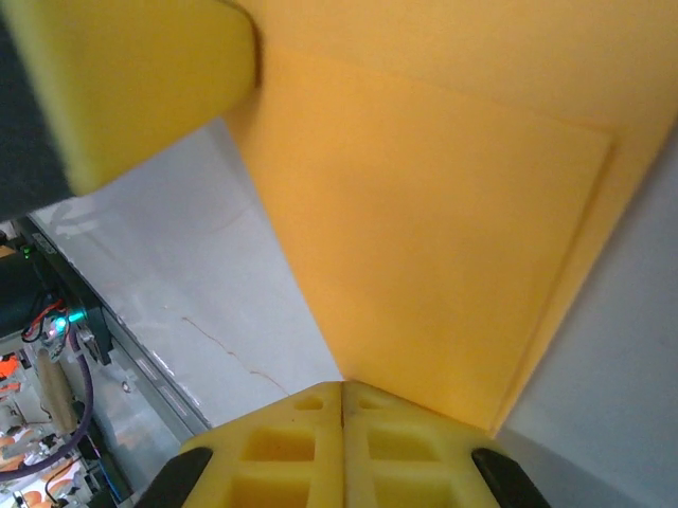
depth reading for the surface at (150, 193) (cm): 14.9
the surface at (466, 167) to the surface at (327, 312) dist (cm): 5.0
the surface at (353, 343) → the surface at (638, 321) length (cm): 5.6
